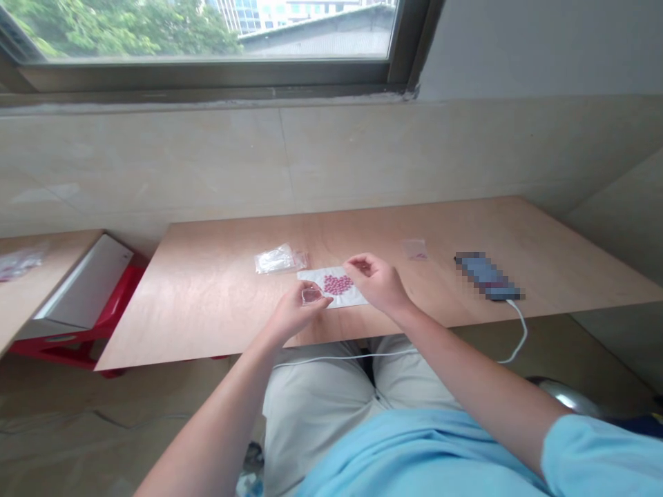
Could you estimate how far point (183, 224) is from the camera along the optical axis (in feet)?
2.263

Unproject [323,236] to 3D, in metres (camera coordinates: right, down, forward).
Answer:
(-0.023, -0.044, 0.665)

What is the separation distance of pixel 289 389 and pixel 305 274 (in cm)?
29.5

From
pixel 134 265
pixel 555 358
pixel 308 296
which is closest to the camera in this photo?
pixel 308 296

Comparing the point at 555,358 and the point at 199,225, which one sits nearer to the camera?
the point at 199,225

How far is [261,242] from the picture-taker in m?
0.644

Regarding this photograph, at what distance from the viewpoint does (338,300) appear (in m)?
0.498

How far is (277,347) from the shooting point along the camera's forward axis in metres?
0.332

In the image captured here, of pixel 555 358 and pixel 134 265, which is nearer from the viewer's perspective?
pixel 134 265

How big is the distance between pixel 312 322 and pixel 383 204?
0.545 metres

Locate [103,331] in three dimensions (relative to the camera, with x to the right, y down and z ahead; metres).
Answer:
(-0.623, 0.300, 0.592)

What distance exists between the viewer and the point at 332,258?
599mm

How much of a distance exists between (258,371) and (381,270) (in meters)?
0.255

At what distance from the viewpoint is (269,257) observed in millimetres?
573

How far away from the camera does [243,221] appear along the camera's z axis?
0.713 metres

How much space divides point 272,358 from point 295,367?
0.466 feet

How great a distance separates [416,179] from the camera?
2.248ft

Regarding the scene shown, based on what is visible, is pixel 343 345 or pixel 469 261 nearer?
pixel 343 345

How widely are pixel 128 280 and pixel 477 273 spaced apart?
102.1cm

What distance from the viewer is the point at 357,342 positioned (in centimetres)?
58.4

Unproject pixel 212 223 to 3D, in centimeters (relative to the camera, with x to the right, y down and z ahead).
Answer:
(-37.4, -10.6, 70.1)

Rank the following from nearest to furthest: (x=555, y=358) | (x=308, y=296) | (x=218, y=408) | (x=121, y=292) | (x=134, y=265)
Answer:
(x=218, y=408) < (x=308, y=296) < (x=121, y=292) < (x=134, y=265) < (x=555, y=358)

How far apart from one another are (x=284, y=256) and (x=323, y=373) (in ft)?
1.113
